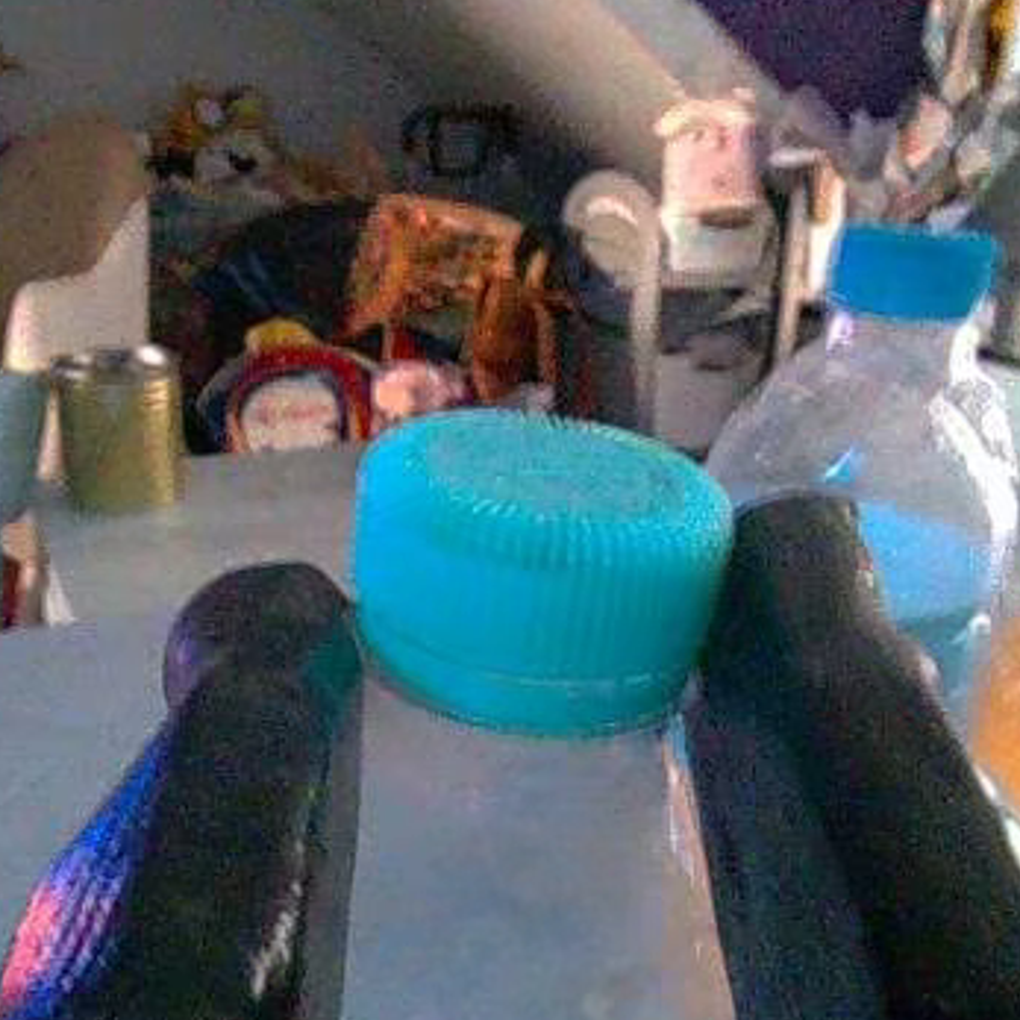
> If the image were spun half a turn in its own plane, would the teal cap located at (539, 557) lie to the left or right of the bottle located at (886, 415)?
Right.
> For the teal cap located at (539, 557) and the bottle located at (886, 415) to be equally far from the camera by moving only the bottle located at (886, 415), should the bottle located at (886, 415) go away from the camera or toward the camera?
Toward the camera.
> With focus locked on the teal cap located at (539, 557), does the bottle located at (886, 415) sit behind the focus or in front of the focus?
Behind the focus.
